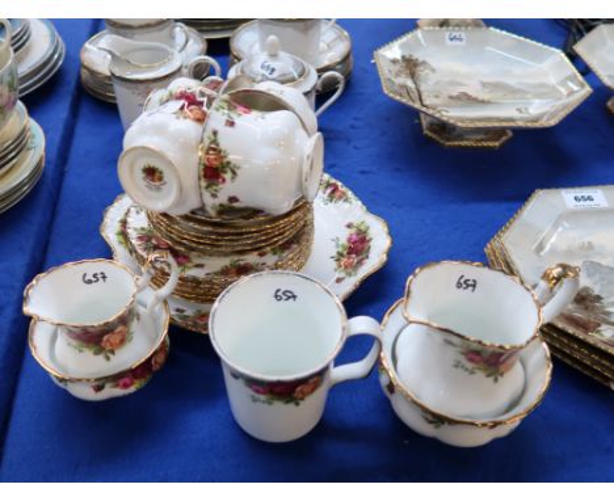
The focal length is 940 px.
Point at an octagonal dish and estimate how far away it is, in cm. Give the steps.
Location: (479, 80)
Endpoints: (379, 70), (589, 93)
Span in pixels = √((589 − 379)² + (93 − 70)²) = 211 px
Physical span ≈ 23.0 cm
Distance = focal length × physical span / span in pixels = 940 × 23.0 / 211 = 102.5 cm
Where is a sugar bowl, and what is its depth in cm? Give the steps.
Location: (99, 325)
Endpoints: (29, 336), (168, 315)
Span in pixels = √((168 − 29)² + (336 − 315)²) = 141 px
Physical span ≈ 10.6 cm
Distance = focal length × physical span / span in pixels = 940 × 10.6 / 141 = 70.7 cm
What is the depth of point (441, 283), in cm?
68.2
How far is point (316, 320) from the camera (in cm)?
69.4
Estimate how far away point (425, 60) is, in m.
1.053
